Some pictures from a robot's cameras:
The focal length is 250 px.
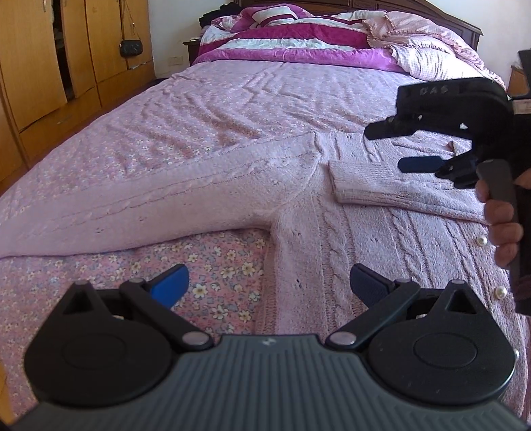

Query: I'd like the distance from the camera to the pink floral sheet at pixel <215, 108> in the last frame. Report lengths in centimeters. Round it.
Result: 51 centimeters
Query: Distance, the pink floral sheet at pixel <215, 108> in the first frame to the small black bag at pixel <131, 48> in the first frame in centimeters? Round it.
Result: 208 centimeters
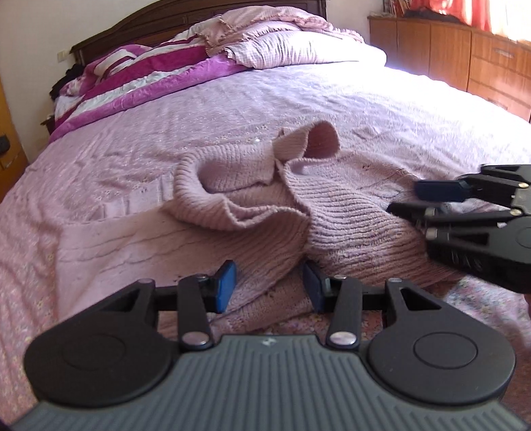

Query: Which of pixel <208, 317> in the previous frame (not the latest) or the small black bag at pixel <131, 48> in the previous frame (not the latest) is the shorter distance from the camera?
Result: pixel <208, 317> in the previous frame (not the latest)
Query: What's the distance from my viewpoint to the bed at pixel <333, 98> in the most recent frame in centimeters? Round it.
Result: 56 centimeters
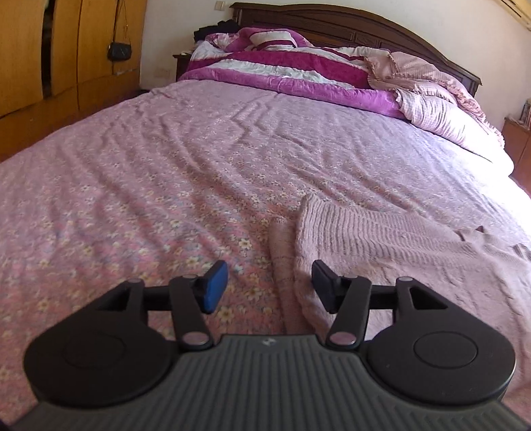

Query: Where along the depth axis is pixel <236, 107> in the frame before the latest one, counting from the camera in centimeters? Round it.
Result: 58 centimeters
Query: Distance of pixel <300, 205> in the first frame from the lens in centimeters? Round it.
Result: 25 centimeters
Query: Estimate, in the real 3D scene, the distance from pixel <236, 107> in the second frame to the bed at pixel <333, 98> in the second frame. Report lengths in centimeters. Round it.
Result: 24 centimeters
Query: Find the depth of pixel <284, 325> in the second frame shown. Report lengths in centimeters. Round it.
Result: 16 centimeters
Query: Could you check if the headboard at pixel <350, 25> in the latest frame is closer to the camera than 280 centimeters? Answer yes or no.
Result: yes
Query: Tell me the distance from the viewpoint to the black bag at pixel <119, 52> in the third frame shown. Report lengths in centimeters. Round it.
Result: 156 centimeters
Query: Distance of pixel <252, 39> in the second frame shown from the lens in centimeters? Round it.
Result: 99 centimeters
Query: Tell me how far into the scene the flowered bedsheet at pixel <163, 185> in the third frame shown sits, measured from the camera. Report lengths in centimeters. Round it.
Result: 29 centimeters
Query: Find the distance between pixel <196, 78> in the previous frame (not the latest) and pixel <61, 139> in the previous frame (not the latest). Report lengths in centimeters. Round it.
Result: 72 centimeters
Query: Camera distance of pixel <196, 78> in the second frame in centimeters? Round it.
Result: 96 centimeters
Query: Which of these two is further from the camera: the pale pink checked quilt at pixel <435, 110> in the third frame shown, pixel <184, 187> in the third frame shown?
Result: the pale pink checked quilt at pixel <435, 110> in the third frame shown
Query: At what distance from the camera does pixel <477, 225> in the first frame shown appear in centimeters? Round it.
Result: 22 centimeters
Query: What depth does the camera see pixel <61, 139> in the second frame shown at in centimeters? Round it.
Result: 87 centimeters
